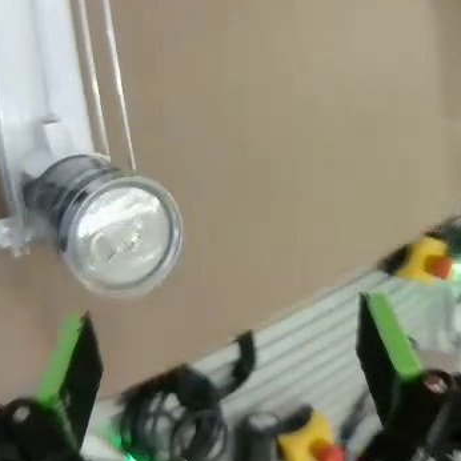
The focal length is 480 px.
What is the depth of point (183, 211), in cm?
39.1
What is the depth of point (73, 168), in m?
0.242
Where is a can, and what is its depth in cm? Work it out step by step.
Position in the image: (113, 221)
Edges: (59, 254), (161, 186)
Apparent span = √((161 - 59)² + (254 - 186)²) = 123 px
True span ≈ 5.5 cm
Depth = focal length · true span / apparent span = 480 · 5.5 / 123 = 21.5 cm
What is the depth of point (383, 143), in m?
0.511
